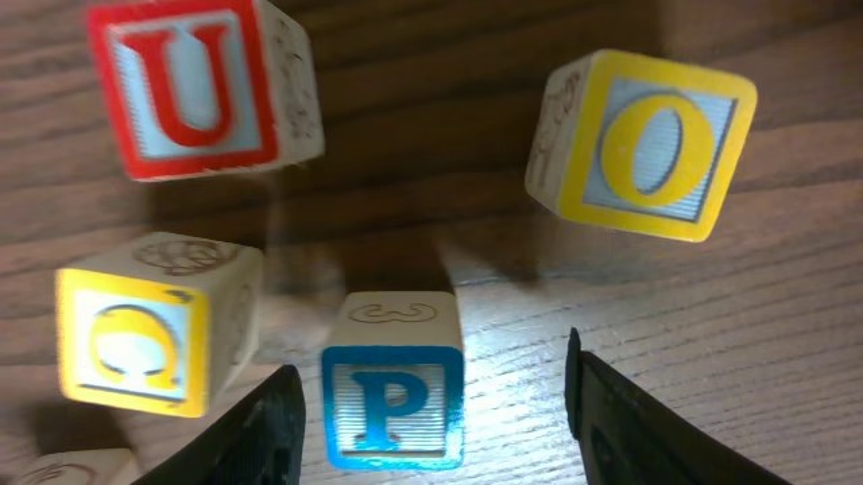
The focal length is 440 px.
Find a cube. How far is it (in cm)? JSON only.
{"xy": [645, 119], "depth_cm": 7.6}
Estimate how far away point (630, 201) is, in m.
0.079
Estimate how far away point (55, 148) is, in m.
0.108
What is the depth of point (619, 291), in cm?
11.5
